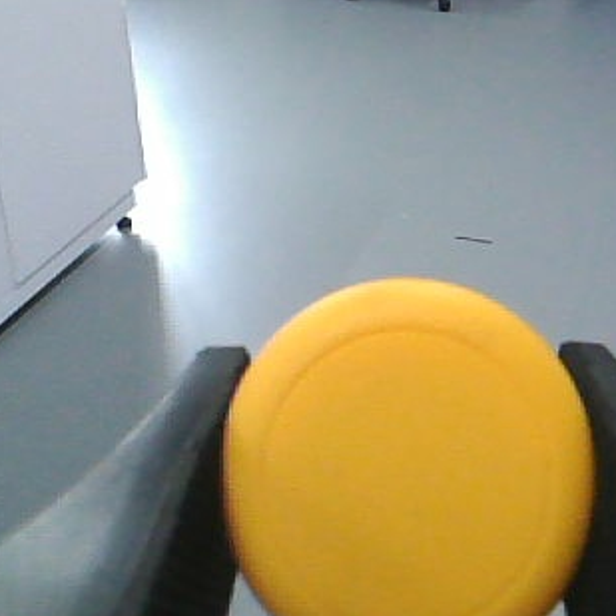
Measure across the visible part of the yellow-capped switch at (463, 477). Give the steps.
Actual span ≈ 3.7 cm
Edge pixels: (224, 477), (595, 477)
Apparent span = 595 - 224 = 371 px
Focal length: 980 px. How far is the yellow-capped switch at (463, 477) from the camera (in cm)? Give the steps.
Depth = focal length × actual span / apparent span = 980 × 3.7 / 371 = 9.8 cm
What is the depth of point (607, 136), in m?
2.930
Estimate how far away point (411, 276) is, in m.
2.194
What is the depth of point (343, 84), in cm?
334.9
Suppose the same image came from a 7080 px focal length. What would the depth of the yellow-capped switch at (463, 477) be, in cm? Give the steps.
Depth = focal length × actual span / apparent span = 7080 × 3.7 / 371 = 70.6 cm
